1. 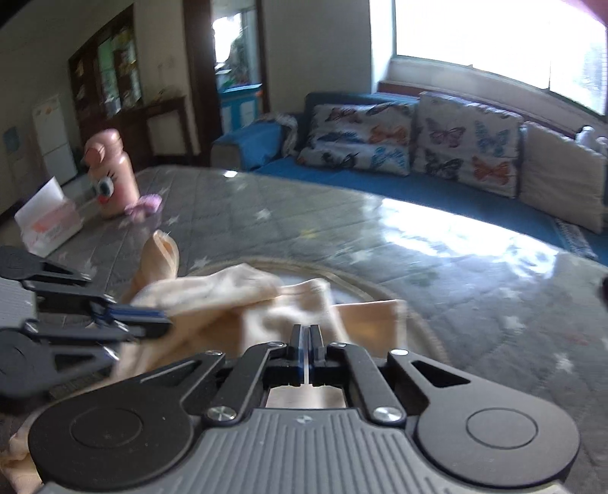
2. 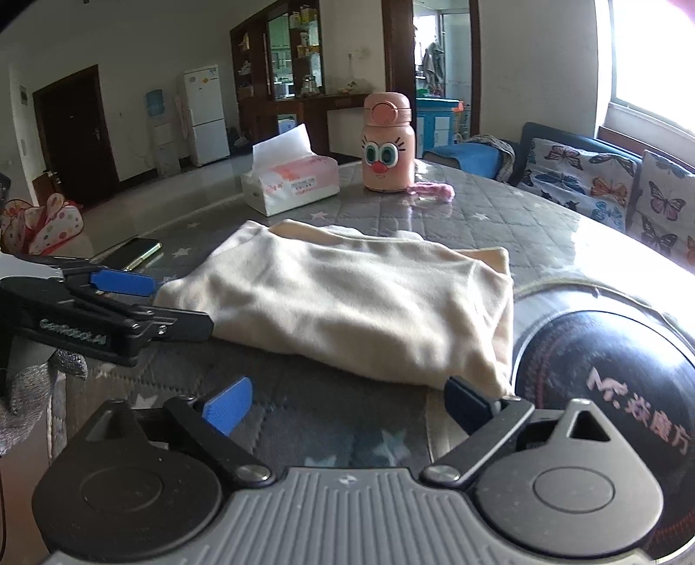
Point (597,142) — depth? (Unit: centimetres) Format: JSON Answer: {"answer_cm": 115.3}
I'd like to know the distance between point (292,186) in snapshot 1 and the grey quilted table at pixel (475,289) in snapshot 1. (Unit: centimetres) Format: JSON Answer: {"answer_cm": 32.6}
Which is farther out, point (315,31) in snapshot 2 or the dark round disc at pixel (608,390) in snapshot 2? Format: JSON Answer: {"answer": "point (315,31) in snapshot 2"}
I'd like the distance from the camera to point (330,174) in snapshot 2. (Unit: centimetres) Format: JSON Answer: {"answer_cm": 43.7}
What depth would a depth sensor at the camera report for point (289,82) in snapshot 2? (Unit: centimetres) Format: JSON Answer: {"answer_cm": 355.7}
